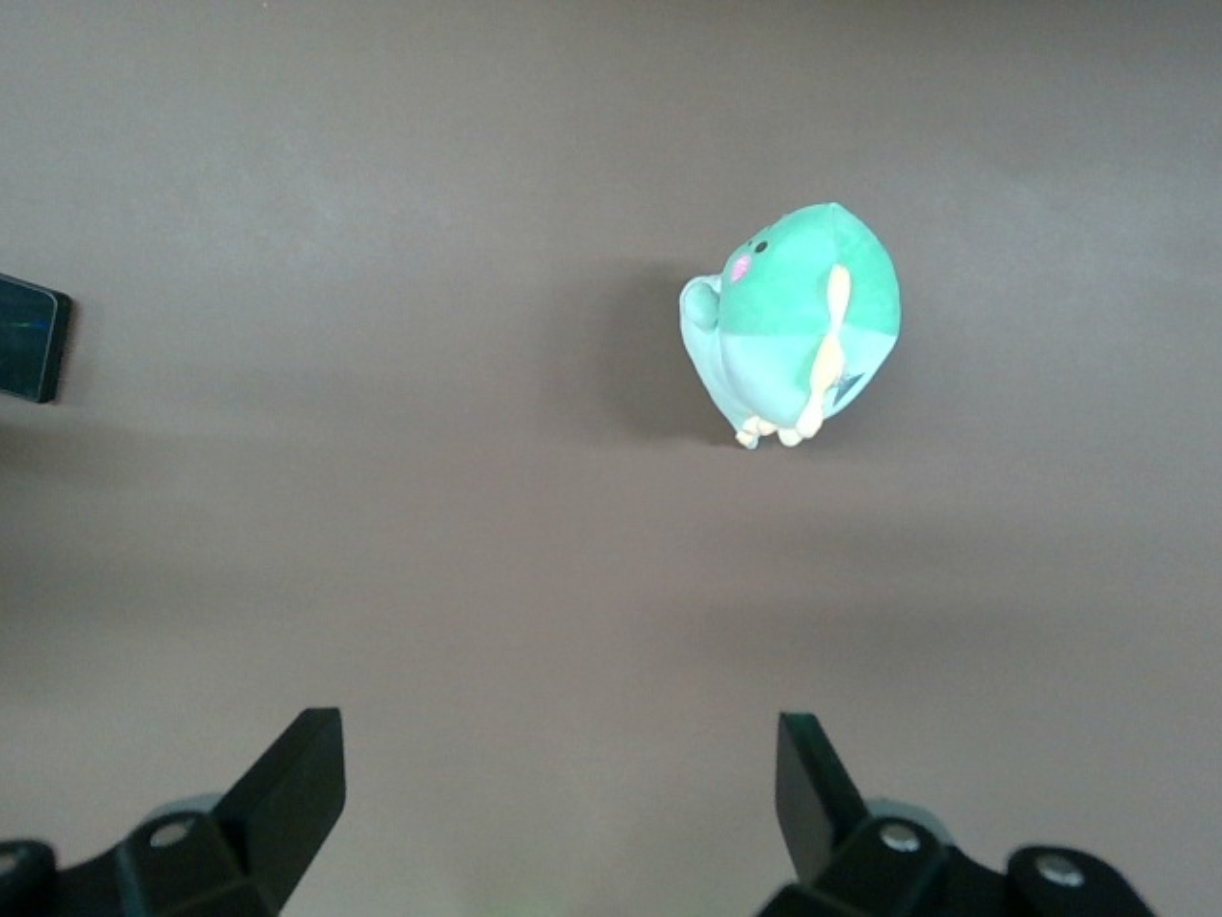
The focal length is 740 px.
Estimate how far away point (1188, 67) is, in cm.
55.4
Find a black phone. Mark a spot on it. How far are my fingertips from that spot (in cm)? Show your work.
Where the fingertips would meet: pixel (567, 730), depth ≈ 16.4 cm
Black phone: pixel (35, 310), depth ≈ 53.9 cm
Ahead = object depth − fingertip depth = 53.9 − 16.4 = 37.5 cm
Right of the fingertips ≈ -41.7 cm
Down from the fingertips ≈ -17.1 cm
Total distance = √(ahead² + right² + down²) = √(37.5² + (-41.7)² + (-17.1)²) = 58.6 cm
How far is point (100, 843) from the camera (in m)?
0.61
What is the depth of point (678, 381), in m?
0.58
